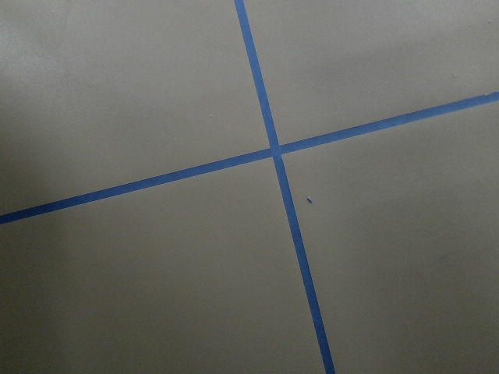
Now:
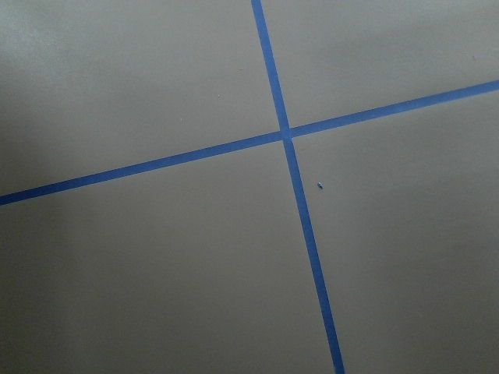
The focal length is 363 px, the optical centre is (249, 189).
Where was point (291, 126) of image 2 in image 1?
[280, 143]
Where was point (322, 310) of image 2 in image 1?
[314, 321]
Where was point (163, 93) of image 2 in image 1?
[157, 114]
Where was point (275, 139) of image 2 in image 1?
[265, 156]
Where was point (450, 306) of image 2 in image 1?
[438, 315]
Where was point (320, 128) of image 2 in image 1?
[308, 144]
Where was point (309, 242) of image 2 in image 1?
[300, 255]
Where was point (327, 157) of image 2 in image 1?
[315, 173]
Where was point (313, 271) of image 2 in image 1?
[304, 283]
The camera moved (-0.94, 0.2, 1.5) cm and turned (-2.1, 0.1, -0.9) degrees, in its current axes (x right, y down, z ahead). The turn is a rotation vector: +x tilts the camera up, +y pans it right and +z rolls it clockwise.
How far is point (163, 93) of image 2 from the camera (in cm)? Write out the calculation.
In image 1: (157, 114)
Lens distortion: small
Without the rotation = (157, 114) rotated by (2.1, -0.1, 0.9) degrees = (157, 99)
Parallax in x = 157 - 163 = -6 px, too small to triangulate
Depth ≈ 39.1 cm
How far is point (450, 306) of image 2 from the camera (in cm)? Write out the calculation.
In image 1: (438, 315)
Lens distortion: small
Without the rotation = (438, 315) rotated by (2.1, -0.1, 0.9) degrees = (433, 303)
Parallax in x = 433 - 450 = -17 px
Pixels from centre = 433 - 249 = 184 px
Depth = (focal length × move right - pixels from centre × move ahead) / parallax = (363 × (-0.94) - 184 × 1.5) / (-17) = (-341.22 - 276) / (-17) = -617.22 / (-17) = 36.3 cm
